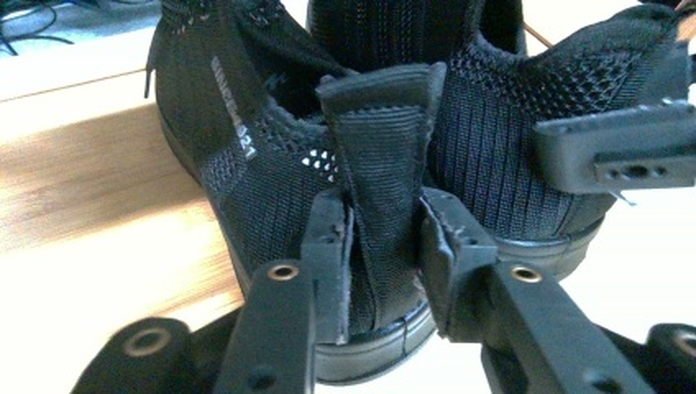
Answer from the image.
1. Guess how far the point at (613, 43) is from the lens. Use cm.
~11.4 cm.
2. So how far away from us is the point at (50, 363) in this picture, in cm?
~15.2 cm.
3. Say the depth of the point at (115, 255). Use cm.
~18.2 cm.
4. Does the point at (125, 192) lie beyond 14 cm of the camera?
Yes.
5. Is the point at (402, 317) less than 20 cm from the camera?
Yes.
